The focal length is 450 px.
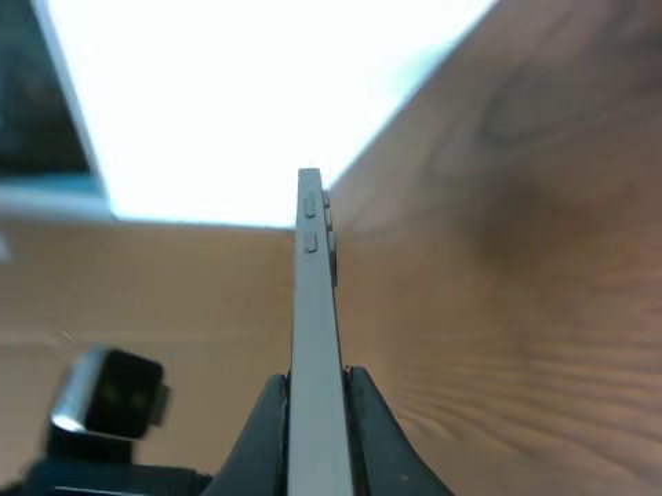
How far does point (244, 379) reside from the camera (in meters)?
0.837

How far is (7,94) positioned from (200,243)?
1.327ft

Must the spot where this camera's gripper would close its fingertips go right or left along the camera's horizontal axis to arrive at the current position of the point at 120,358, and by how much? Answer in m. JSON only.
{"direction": "left", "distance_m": 0.103}

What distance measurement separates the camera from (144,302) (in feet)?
2.616

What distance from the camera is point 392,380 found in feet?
1.667

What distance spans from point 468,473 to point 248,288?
0.586 meters

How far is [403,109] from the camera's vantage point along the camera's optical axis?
1.678 ft

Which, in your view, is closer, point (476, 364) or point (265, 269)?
point (476, 364)

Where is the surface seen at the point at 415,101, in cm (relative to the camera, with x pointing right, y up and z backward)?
(9.1, 15.8, -48.6)

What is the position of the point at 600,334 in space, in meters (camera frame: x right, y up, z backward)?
(0.160, -0.051, -0.274)

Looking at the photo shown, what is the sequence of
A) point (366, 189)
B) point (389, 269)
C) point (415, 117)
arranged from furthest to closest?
point (366, 189) → point (389, 269) → point (415, 117)

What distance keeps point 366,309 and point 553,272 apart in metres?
0.297

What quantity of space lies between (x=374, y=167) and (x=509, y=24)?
0.800 feet

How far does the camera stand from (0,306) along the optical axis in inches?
27.75

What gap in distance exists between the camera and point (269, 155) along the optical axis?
61.9 cm

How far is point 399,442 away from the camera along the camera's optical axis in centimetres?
6.9

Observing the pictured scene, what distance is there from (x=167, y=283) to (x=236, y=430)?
0.802 meters

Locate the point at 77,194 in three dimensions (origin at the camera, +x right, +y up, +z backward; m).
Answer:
(-0.457, 0.096, -0.780)

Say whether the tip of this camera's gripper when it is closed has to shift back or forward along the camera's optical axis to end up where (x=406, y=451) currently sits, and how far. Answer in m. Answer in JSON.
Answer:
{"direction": "back", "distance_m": 0.027}

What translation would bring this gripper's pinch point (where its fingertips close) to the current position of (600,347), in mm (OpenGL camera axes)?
(165, -25, -178)

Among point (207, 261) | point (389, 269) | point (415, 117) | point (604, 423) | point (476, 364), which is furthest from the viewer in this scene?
point (207, 261)

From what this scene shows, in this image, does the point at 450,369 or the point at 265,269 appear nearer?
the point at 450,369

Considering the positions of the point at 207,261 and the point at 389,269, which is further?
the point at 207,261

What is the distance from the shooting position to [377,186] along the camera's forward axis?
1.850 ft

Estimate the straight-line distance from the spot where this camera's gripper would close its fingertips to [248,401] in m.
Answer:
0.791

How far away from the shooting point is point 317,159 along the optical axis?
631 millimetres

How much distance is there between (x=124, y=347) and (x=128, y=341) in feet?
0.044
